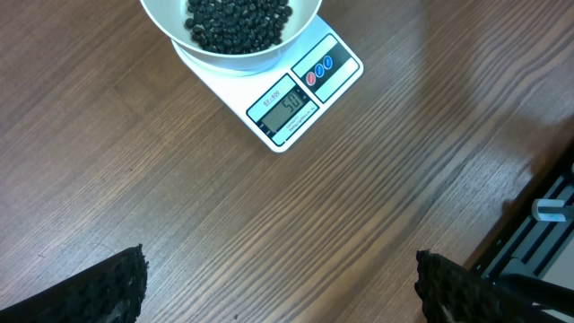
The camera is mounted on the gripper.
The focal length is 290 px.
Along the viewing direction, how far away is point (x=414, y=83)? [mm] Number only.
370
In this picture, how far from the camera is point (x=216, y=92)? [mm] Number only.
320
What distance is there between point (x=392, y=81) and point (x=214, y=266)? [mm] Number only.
308
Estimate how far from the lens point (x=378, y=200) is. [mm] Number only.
348
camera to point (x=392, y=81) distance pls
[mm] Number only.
367
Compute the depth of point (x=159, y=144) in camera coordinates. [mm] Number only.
330
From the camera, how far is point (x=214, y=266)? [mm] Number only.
322
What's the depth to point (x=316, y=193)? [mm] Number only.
342
